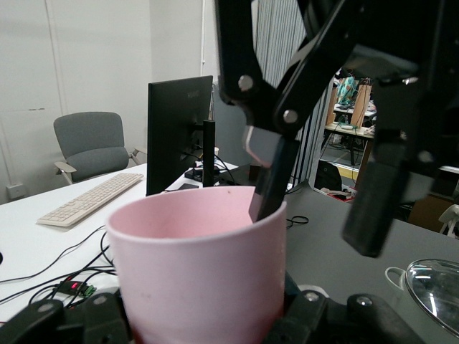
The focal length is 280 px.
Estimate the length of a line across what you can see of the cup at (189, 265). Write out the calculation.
True size: about 6.3 cm
Endpoints: (115, 265), (285, 265)
Size in the image = 285 - 115 = 170 px
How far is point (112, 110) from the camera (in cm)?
234.6
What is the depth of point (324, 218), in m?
1.04
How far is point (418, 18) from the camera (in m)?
0.11
